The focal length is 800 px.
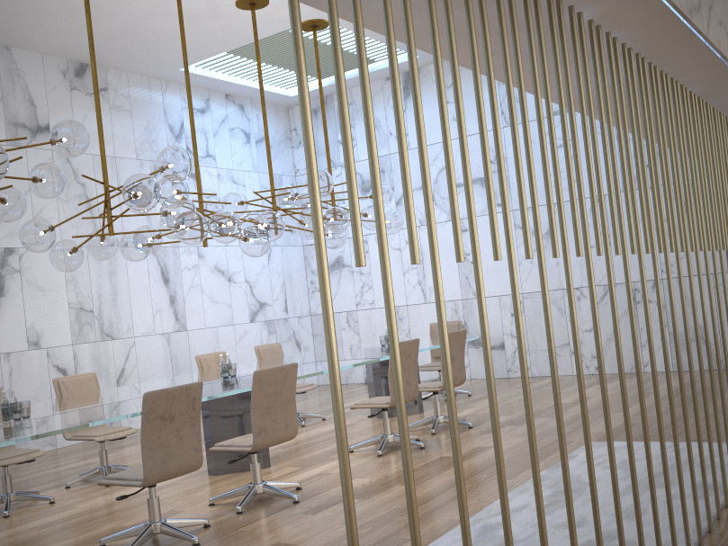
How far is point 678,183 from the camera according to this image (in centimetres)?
444

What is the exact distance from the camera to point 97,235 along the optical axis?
6.40 metres

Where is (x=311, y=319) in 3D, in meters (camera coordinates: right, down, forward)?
(-0.93, 0.83, 14.17)

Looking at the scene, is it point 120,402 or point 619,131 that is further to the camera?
point 120,402

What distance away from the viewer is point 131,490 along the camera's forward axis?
673cm

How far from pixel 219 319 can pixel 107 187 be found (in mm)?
6255

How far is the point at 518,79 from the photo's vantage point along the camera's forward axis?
264 centimetres

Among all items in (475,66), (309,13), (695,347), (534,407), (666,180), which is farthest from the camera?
(695,347)

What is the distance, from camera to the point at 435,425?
315 inches

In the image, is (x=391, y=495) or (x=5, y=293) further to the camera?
(x=5, y=293)

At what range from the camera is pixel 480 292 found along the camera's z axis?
2.21m

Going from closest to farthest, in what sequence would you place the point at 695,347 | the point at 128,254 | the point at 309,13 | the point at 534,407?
the point at 128,254 < the point at 534,407 < the point at 309,13 < the point at 695,347

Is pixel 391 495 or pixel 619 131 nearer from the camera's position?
pixel 619 131

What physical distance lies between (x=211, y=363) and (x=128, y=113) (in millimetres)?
4269

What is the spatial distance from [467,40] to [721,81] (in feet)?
7.38

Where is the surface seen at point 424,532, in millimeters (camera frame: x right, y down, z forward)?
(355, 1529, 4689)

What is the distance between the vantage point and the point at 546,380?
1128 cm

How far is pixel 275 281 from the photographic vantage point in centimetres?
1349

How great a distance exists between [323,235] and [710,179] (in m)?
4.23

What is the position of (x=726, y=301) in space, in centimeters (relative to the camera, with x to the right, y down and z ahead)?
(233, 19, 521)

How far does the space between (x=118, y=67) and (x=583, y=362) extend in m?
7.76

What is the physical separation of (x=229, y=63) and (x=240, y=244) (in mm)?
5752

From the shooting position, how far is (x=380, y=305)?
13369mm
